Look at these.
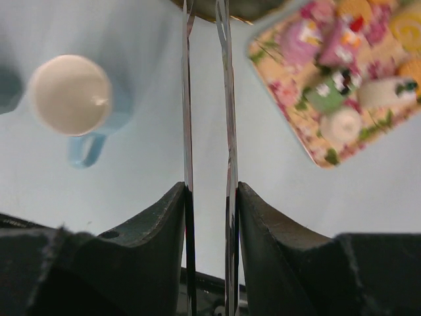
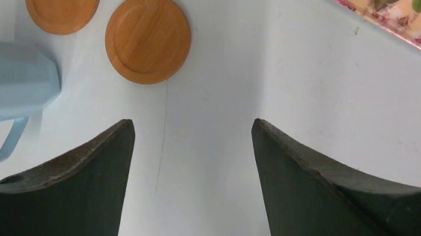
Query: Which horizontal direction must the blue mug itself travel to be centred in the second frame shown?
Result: right
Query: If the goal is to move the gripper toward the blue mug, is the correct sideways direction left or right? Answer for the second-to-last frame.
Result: left
